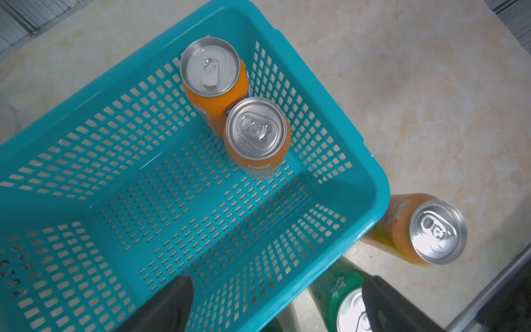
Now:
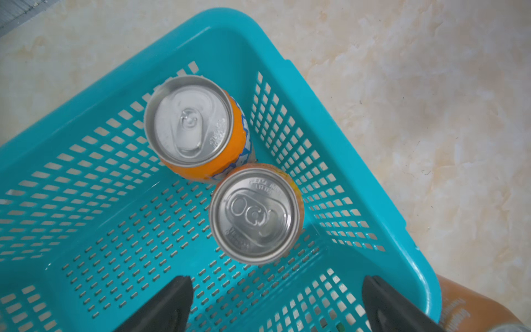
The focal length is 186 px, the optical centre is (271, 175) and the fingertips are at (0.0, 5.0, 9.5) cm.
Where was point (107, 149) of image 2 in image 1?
[145, 103]
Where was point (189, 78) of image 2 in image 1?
[211, 39]
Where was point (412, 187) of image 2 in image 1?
[383, 142]
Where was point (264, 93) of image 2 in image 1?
[261, 58]
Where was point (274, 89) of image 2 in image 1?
[268, 52]
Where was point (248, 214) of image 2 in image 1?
[252, 128]
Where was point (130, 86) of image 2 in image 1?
[166, 49]
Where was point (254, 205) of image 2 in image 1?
[255, 122]
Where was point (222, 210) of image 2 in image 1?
[234, 126]
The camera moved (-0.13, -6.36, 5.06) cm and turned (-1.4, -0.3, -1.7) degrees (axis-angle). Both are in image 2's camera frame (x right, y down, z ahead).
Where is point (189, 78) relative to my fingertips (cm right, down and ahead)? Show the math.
Same point in image 1: (211, 39)
Lens distortion: small, but non-square pixels can throw off triangulation
Depth ≈ 10.9 cm
Right of the camera ≈ -4.9 cm
Down from the camera ≈ -5.4 cm
Offset = (right, down, depth) - fingertips = (-4.9, -5.4, 10.9) - (0.0, 5.0, 9.5) = (-4.9, -10.4, 1.4) cm
Is that point where the fingertips would close? no
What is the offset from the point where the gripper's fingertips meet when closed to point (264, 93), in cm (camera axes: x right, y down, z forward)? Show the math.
Same point in image 1: (261, 58)
Lens distortion: small, but non-square pixels can throw off triangulation
Depth ≈ 14.8 cm
Right of the camera ≈ -0.6 cm
Down from the camera ≈ -6.1 cm
Offset = (right, down, depth) - fingertips = (-0.6, -6.1, 14.8) - (0.0, 5.0, 9.5) = (-0.6, -11.1, 5.3) cm
Is that point where the fingertips would close? no
